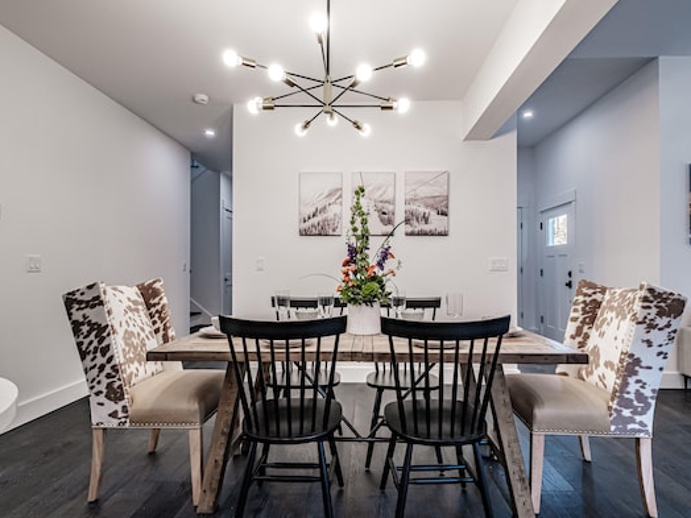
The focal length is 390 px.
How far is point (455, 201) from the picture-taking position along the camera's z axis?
11.9 ft

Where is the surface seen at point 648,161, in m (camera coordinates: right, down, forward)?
(2.69, -0.86, 3.30)

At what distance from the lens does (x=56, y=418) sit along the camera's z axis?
2837mm

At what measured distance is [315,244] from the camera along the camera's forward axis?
372 cm

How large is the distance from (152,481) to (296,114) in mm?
3079

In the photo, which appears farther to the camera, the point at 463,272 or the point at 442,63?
the point at 463,272

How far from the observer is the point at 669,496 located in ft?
5.61

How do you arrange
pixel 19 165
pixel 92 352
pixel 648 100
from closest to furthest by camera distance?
pixel 92 352, pixel 19 165, pixel 648 100

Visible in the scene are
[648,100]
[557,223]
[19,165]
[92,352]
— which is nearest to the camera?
[92,352]

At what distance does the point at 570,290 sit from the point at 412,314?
3459 millimetres

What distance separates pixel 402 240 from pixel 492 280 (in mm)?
922

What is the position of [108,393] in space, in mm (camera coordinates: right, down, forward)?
(-1009, 577, 1714)

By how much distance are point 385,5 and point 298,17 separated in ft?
1.78

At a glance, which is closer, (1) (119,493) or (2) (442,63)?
(1) (119,493)

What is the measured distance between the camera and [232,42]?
2731 mm

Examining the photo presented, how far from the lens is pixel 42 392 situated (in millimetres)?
2955

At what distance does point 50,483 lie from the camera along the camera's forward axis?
195cm

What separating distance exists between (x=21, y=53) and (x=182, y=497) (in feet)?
10.1

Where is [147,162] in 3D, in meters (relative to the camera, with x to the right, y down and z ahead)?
(-2.12, -1.04, 4.30)

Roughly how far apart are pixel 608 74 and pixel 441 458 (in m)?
3.69

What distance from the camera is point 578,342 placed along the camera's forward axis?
202 cm

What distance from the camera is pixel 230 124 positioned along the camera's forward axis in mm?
4294

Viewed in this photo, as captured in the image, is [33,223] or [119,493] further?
[33,223]
